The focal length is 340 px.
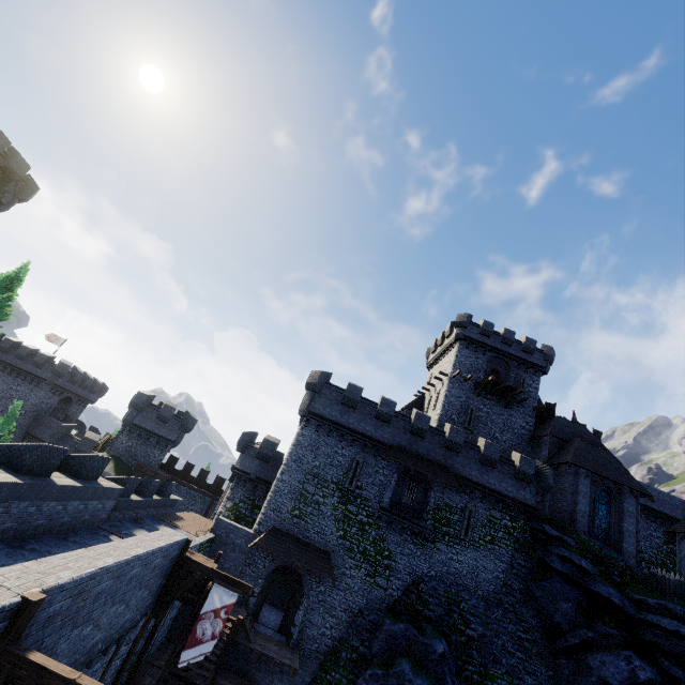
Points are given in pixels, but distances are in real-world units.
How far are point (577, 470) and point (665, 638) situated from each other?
10.6 meters

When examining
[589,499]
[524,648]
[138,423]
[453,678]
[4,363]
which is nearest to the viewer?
[453,678]

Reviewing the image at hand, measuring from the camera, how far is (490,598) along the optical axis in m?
24.1

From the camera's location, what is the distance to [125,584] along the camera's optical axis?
33.3 feet

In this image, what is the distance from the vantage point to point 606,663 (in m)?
20.6

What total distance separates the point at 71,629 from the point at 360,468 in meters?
20.3

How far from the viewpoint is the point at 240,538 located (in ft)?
77.7

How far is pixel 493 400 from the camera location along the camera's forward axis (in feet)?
119

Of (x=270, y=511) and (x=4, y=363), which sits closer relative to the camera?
(x=270, y=511)

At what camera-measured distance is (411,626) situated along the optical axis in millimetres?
21000

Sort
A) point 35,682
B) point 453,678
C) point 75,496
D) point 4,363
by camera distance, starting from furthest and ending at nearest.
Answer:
point 4,363 > point 453,678 > point 75,496 > point 35,682

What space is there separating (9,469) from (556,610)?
31.2 m

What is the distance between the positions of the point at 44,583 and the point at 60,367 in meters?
49.2

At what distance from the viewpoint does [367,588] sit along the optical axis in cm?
2348

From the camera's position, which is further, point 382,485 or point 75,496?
point 382,485

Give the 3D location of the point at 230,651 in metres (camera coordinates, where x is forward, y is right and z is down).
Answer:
(21.20, -6.92, 19.12)

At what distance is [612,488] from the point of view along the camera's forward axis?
2825 cm

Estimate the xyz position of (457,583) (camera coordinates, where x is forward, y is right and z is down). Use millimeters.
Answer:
(24234, 8141, 17078)

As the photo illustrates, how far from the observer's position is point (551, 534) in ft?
82.9

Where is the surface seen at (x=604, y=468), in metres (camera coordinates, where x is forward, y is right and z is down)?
(28.97, 22.13, 10.64)

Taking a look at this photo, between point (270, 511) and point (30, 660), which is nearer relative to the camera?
point (30, 660)

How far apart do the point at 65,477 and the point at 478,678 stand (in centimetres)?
2625

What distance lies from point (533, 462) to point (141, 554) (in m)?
27.6
